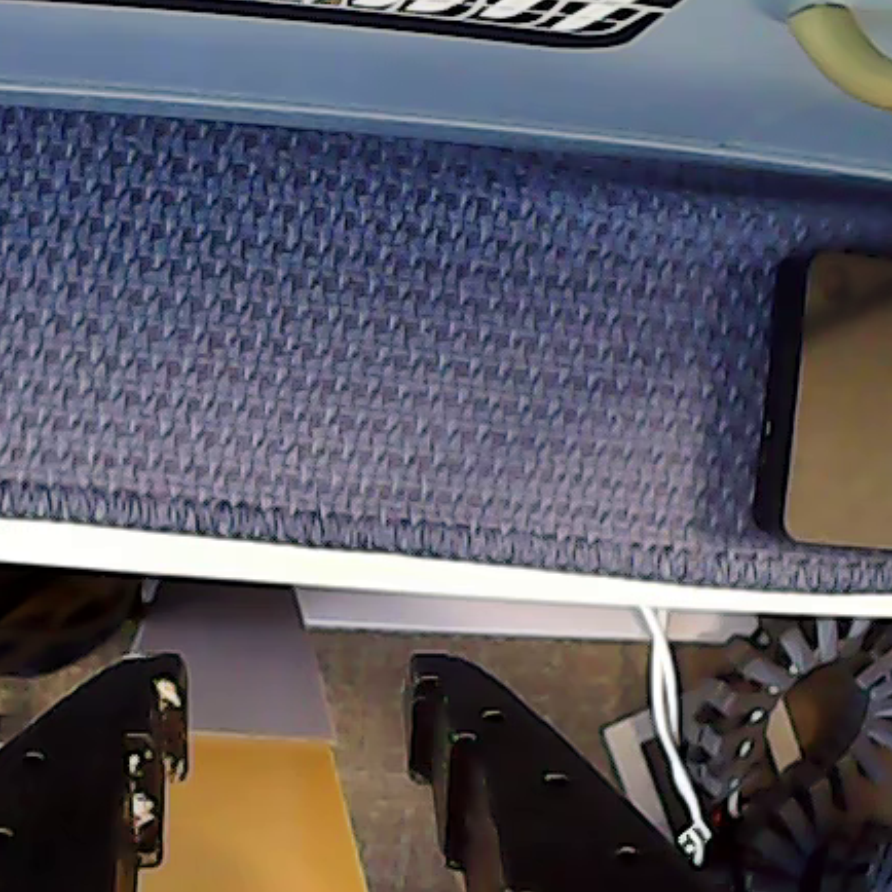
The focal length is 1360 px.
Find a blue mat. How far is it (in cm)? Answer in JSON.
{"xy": [196, 309], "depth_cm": 23.3}
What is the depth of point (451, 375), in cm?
23.5
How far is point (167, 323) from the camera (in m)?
0.23
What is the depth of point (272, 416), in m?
0.23
